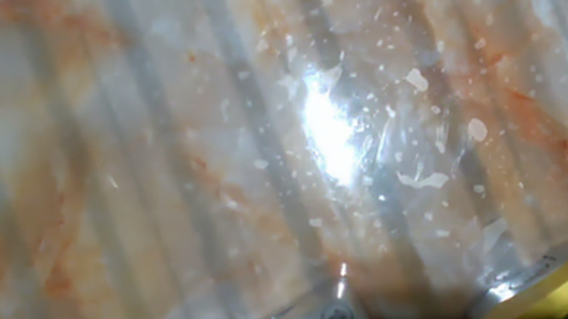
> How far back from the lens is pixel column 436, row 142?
About 12.8 in from the camera.
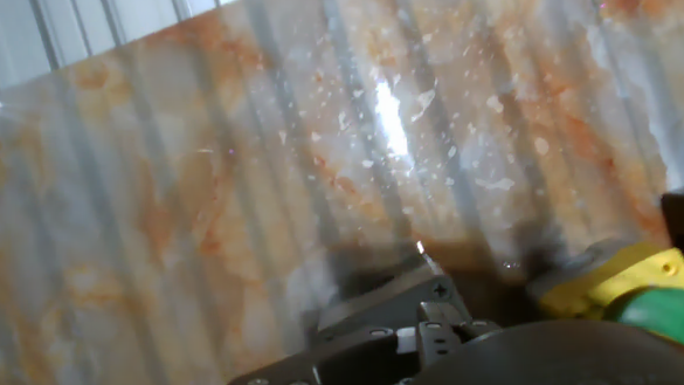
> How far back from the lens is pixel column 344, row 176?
About 13.4 in from the camera.
